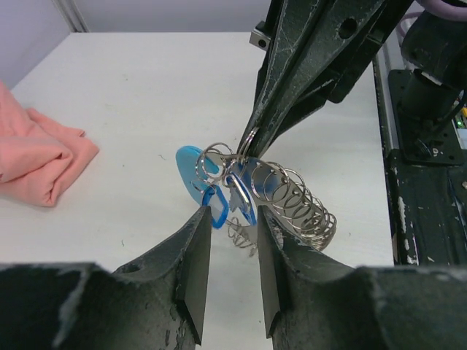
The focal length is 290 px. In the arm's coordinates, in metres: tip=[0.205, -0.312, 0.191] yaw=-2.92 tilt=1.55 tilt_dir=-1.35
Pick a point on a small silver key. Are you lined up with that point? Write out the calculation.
Small silver key: at (237, 195)
Spot straight below the gripper: (260, 301)
Offset right in the image ≈ 0.000 m
Offset up in the image ≈ 0.015 m
Image right, in the arm's axes = (cos(yaw), sin(yaw)) = (cos(-2.92), sin(-2.92)) = (-0.976, -0.220)
Image up, in the arm's axes = (-sin(yaw), cos(yaw)) = (0.220, -0.976)
Move = offset right · image right + offset up · image up = 0.000 · (-0.976, -0.220) + 0.015 · (0.220, -0.976) = (0.003, -0.015) m
New position = tip + move = (0.205, -0.312) + (0.003, -0.015) = (0.208, -0.327) m
Distance to move = √(0.003² + (-0.015)²) = 0.015 m
Lined up (within 0.02 m)? 0.015 < 0.02, so yes
